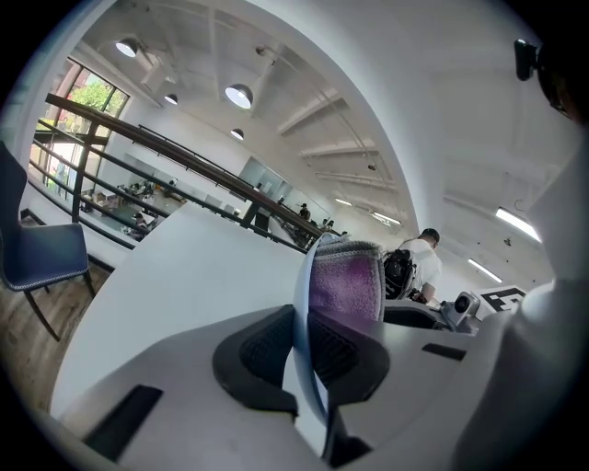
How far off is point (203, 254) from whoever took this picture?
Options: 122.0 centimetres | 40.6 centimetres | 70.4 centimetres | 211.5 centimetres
40.6 centimetres
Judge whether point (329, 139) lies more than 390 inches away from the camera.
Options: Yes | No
No
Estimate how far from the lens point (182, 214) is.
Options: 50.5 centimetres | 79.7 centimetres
50.5 centimetres
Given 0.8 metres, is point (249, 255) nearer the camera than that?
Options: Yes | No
Yes
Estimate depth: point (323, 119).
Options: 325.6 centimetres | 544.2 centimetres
325.6 centimetres
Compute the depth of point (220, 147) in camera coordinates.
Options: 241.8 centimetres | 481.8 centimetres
481.8 centimetres
